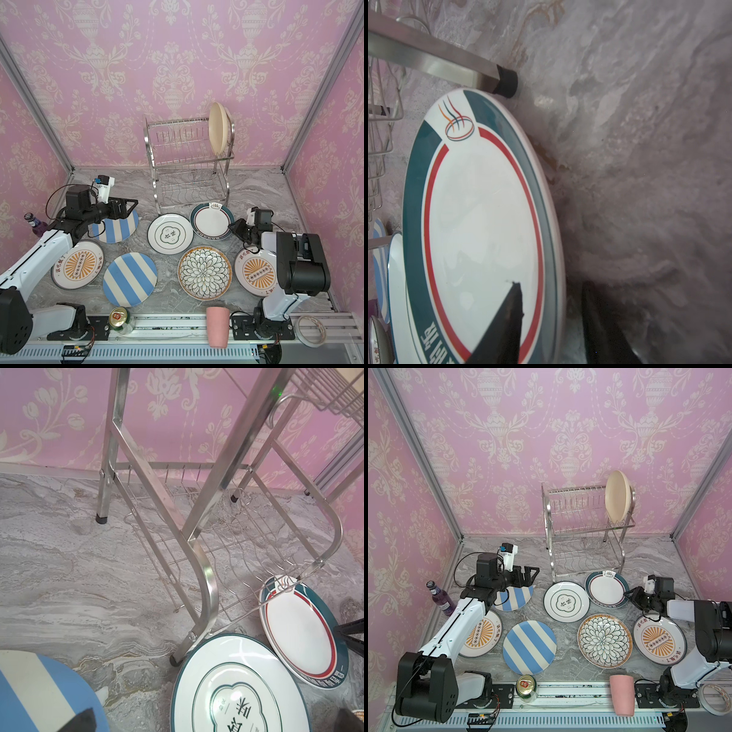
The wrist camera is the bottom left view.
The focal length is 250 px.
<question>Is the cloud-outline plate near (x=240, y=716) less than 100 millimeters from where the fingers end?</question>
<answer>Nope.</answer>
